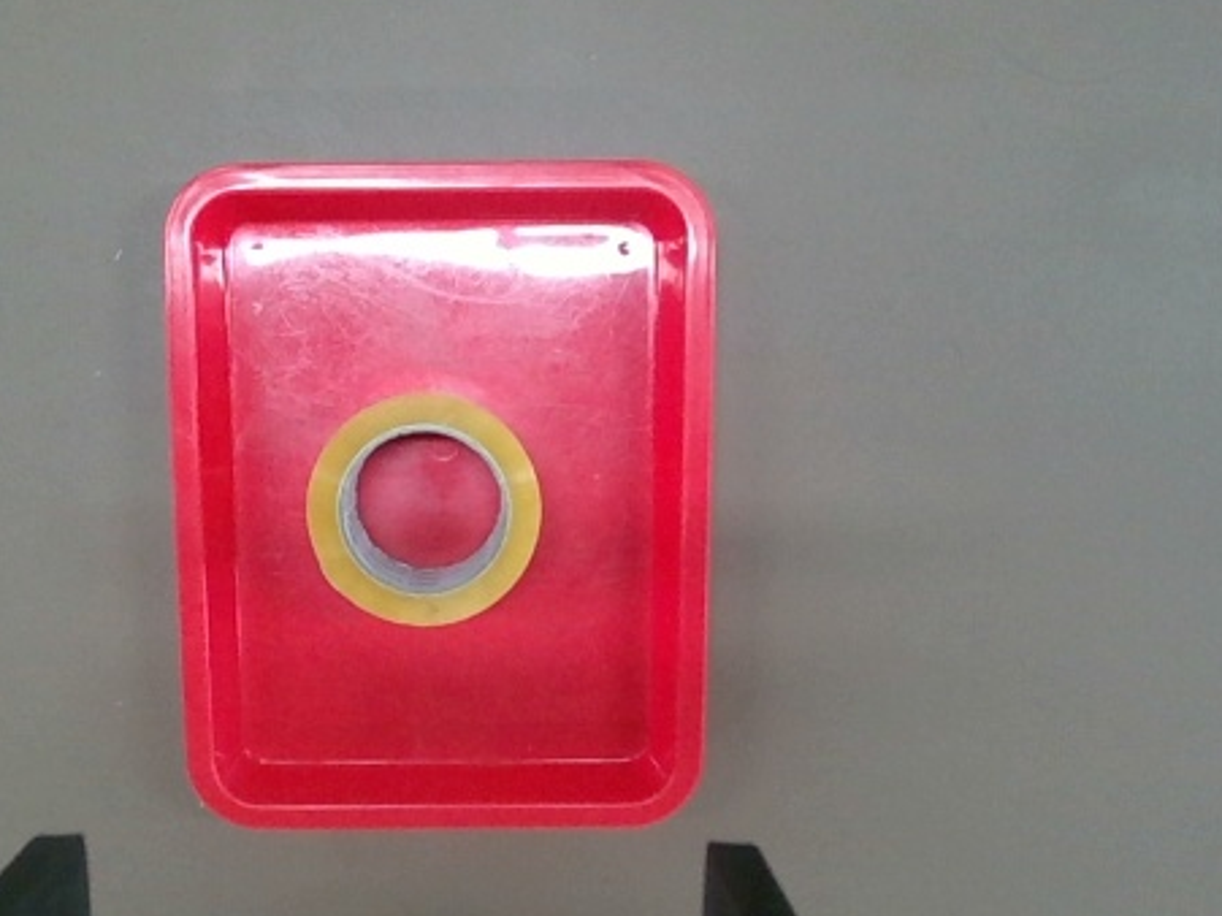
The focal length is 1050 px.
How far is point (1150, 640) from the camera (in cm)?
55.6
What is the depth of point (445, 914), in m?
0.576
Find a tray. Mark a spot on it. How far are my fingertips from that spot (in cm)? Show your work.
Where the fingertips would meet: at (407, 868), depth: about 16.4 cm
Tray: at (215, 643), depth: about 53.6 cm
Ahead = object depth - fingertip depth = 53.6 - 16.4 = 37.2 cm
Right of the fingertips: about -12.2 cm
Down from the fingertips: about 2.0 cm
Straight-line distance = sqrt(ahead^2 + right^2 + down^2) = sqrt(37.2^2 + (-12.2)^2 + 2.0^2) = 39.2 cm
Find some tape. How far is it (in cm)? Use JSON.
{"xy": [424, 513], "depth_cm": 54.7}
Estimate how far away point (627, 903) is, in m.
0.575
